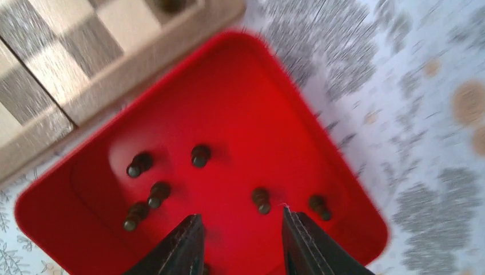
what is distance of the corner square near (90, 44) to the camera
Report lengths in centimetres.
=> Roughly 16.0 cm.
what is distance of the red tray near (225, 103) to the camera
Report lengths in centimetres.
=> Roughly 19.6 cm.
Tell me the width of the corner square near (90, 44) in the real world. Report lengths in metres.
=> The corner square near (90, 44): about 0.029 m.
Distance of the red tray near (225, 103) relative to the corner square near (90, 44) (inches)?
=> Somewhere around 3.9 in.
